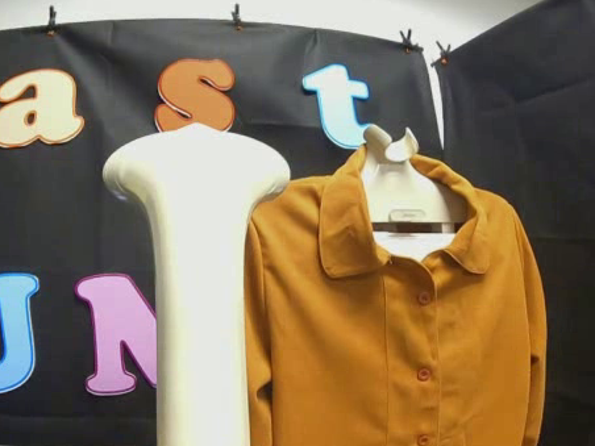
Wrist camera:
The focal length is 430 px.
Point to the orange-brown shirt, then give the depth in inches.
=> (410, 361), 18 inches
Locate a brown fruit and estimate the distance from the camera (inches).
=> Not found
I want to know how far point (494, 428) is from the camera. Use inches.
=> 18 inches
